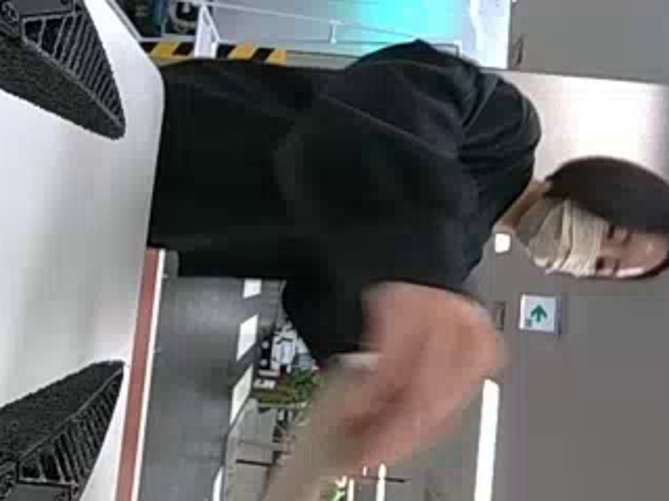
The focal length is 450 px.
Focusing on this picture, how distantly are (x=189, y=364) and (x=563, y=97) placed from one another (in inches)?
133.61

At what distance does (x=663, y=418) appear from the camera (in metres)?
2.196

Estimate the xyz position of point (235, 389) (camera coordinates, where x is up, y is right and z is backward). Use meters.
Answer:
(-2.045, -1.470, -6.567)

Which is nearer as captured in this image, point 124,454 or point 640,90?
point 640,90

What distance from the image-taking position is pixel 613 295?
2.619 m

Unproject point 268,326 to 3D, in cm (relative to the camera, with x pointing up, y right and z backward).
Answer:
(-175.0, -153.0, -1032.0)

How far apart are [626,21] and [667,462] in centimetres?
240.6

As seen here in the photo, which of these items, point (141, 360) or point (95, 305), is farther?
point (141, 360)

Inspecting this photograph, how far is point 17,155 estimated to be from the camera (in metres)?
0.335

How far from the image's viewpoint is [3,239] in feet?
1.077

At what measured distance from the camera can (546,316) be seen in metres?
3.074

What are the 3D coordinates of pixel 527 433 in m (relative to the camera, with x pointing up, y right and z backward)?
(-1.340, 1.406, -3.402)

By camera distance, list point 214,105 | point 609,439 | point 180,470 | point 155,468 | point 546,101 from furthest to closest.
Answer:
point 180,470 > point 155,468 > point 609,439 > point 546,101 > point 214,105

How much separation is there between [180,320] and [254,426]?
5.200 metres

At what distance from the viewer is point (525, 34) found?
4.223 meters

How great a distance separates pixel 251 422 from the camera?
7789 millimetres

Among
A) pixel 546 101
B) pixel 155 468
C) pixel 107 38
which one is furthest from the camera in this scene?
pixel 155 468

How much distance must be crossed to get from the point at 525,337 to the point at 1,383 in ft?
12.227

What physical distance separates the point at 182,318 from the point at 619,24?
360.4 cm

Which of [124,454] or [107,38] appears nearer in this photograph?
[107,38]

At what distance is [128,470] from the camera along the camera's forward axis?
105.77 inches

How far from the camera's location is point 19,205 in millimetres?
343

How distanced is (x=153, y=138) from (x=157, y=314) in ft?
8.685
